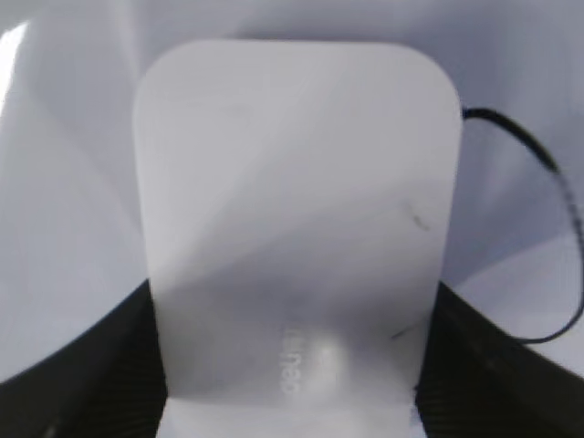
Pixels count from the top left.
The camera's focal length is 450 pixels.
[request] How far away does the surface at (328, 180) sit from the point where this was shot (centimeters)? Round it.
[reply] 9cm
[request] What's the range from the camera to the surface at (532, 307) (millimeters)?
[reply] 131mm
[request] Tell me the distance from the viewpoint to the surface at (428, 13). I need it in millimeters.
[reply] 99mm
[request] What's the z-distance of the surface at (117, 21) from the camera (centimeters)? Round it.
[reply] 11cm
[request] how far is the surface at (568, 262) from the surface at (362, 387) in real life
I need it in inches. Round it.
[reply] 3in
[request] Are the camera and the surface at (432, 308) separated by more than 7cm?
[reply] yes
